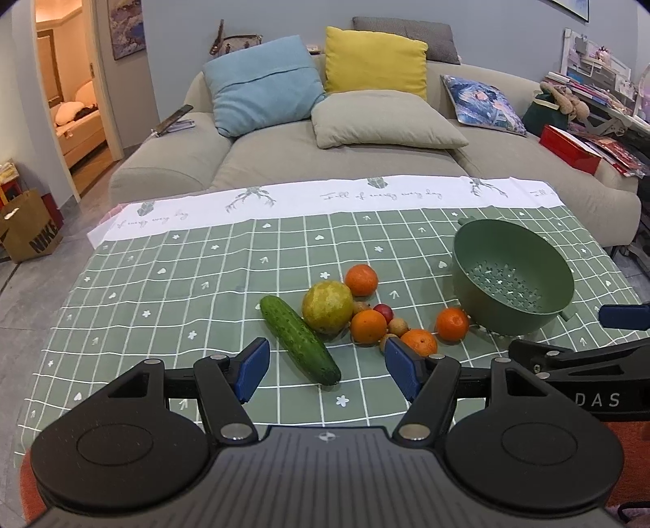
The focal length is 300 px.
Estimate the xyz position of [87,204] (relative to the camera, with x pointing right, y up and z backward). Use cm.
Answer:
(-174.7, 48.0, -166.2)

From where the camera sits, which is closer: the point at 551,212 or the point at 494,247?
the point at 494,247

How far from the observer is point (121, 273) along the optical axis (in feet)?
1.58

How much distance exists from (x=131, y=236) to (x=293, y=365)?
1.611 feet

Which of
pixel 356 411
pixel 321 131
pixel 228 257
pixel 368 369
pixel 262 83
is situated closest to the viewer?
pixel 356 411

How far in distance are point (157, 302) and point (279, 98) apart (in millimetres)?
898

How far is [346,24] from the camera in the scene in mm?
1106

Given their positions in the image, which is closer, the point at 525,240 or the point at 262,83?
the point at 525,240

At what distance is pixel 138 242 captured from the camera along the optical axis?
553 mm

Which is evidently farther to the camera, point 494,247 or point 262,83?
point 262,83

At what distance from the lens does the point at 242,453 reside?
0.05m

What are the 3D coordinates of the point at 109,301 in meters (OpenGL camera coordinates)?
(-0.381, -0.053, -0.429)

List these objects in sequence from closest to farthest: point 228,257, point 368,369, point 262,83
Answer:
point 368,369 < point 228,257 < point 262,83

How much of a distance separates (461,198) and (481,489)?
0.69 metres

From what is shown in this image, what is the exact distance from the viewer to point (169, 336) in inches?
15.02

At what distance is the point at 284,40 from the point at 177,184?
0.82m

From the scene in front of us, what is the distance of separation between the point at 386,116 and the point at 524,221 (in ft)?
1.65

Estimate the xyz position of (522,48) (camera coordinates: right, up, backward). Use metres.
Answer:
(1.117, 1.270, -1.095)

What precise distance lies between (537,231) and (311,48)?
47.43 inches

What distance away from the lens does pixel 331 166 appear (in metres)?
0.75

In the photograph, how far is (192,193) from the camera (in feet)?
2.42

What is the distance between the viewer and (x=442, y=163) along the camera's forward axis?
780 mm

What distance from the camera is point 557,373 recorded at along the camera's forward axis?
0.326ft
